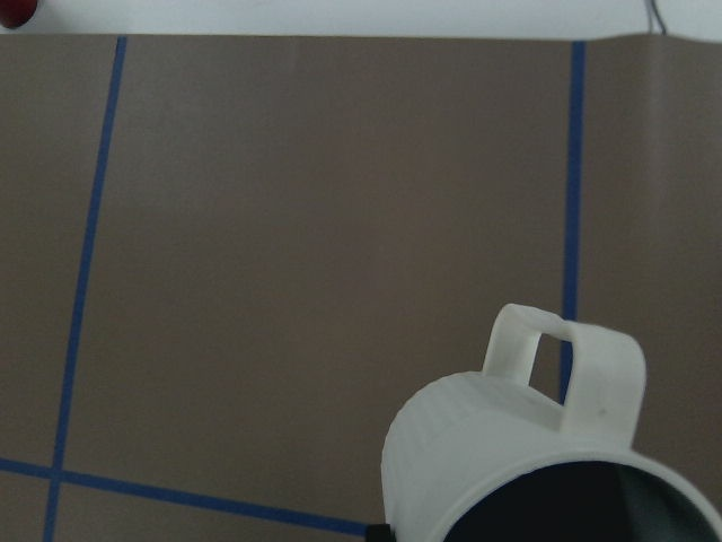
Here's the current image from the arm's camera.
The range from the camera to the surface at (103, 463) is 415mm.
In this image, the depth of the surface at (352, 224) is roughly 383mm.
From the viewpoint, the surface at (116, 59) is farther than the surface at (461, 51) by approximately 58mm.
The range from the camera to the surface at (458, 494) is 132mm.
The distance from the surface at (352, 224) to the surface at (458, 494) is 269mm.
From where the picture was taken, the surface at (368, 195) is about 381mm away.
